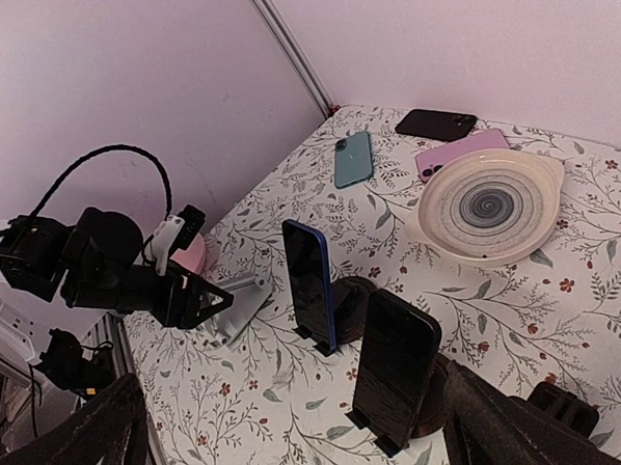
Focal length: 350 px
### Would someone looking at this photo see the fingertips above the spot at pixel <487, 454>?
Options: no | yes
yes

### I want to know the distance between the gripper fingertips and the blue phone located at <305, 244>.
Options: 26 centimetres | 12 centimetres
26 centimetres

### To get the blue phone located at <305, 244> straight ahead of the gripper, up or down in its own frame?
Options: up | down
down

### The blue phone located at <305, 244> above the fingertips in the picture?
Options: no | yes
yes

